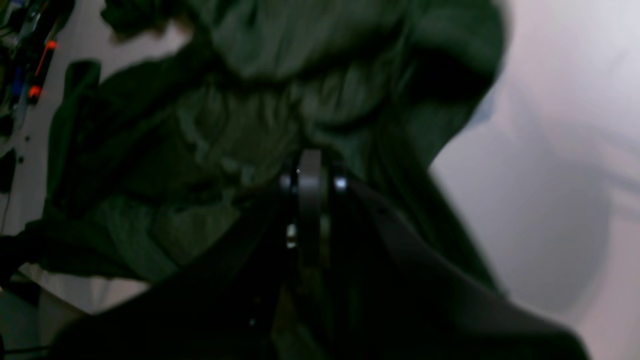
Which is further off, the surface at (503, 239) or the surface at (133, 23)?
The farther one is the surface at (133, 23).
Checking: how far is the surface at (616, 274) from the surface at (482, 120)?
Looks like 3.2 inches.
How far away from the viewer does the surface at (557, 283) sit?
Somewhere near 4.6 inches.
So how far is the surface at (472, 175) from the surface at (133, 23)?
They're about 17.3 inches apart.
Estimate the real-world distance between the surface at (609, 260) and the surface at (503, 239).
The distance is about 1.5 inches.
What is the depth value of the surface at (609, 260)?
Close to 4.3 inches.
If I'm looking through this camera, how far away is the surface at (616, 274)?
I'd say 4.3 inches.
